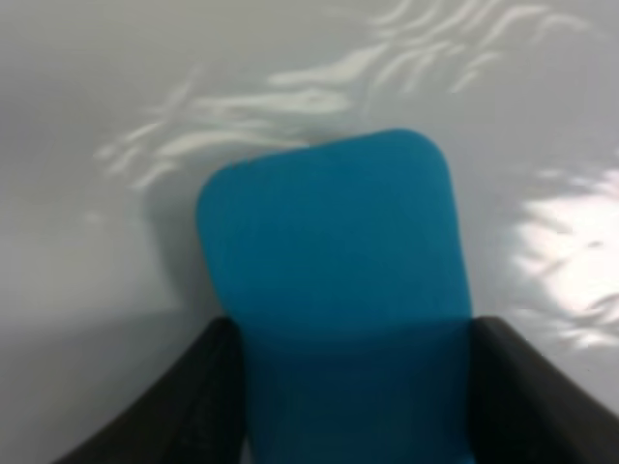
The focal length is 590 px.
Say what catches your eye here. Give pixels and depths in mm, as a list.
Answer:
- eraser (334, 262): 109 mm

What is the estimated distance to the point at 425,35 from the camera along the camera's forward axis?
4.67 inches

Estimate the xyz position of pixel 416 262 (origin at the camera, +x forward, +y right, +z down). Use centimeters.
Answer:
(10.9, 2.0, 0.6)

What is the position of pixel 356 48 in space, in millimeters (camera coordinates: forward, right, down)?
(116, 9, -35)

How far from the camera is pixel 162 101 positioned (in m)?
0.113

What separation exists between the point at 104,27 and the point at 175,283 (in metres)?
0.051

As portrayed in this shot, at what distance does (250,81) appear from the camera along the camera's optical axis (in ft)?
0.375

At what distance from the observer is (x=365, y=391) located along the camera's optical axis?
11.0cm

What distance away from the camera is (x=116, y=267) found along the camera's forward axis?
113mm

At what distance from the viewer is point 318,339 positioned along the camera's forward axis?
109mm

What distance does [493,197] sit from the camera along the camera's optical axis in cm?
12.3

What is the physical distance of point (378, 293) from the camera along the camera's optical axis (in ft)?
0.357

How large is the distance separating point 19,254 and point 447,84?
0.089 metres

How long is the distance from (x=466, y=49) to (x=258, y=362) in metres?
0.075
